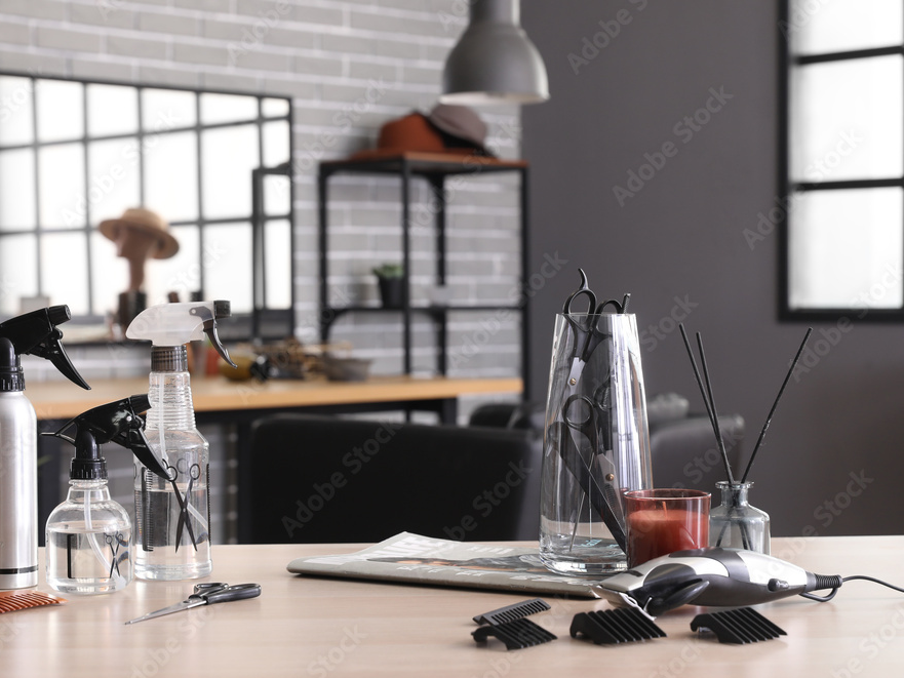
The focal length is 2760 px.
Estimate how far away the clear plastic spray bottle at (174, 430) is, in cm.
254.1
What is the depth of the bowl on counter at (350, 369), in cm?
653.7
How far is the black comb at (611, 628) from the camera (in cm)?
233.6
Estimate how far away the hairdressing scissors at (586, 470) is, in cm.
251.2
